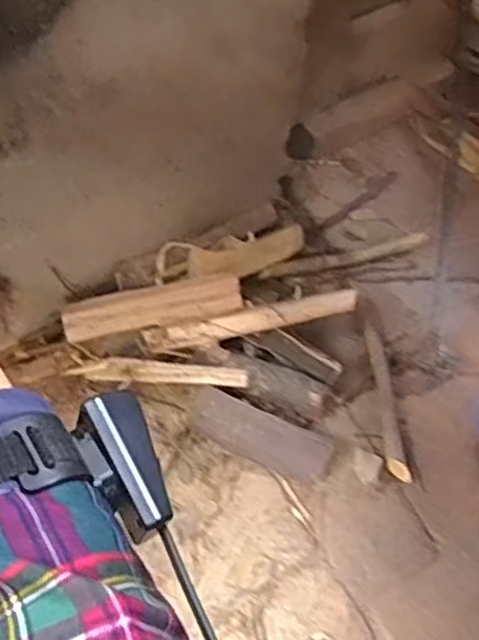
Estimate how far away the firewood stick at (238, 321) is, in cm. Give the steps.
Opposite edges: (145, 345), (358, 296)
True size: about 24.5 cm
Size in the image = sqrt((358 - 145)^2 + (345 - 296)^2) = 219 px
Focal length: about 700 px
Depth = focal length * true size / size in the image = 700 * 24.5 / 219 = 78.3 cm
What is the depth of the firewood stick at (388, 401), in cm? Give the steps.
Opposite edges: (362, 299), (401, 481)
True size: about 22.2 cm
Size in the image = sqrt((401 - 362)^2 + (481 - 299)^2) = 186 px
Depth = focal length * true size / size in the image = 700 * 22.2 / 186 = 83.5 cm
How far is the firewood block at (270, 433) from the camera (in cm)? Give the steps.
Opposite edges: (188, 404), (330, 465)
True size: about 17.2 cm
Size in the image = sqrt((330 - 188)^2 + (465 - 404)^2) = 155 px
Depth = focal length * true size / size in the image = 700 * 17.2 / 155 = 77.7 cm
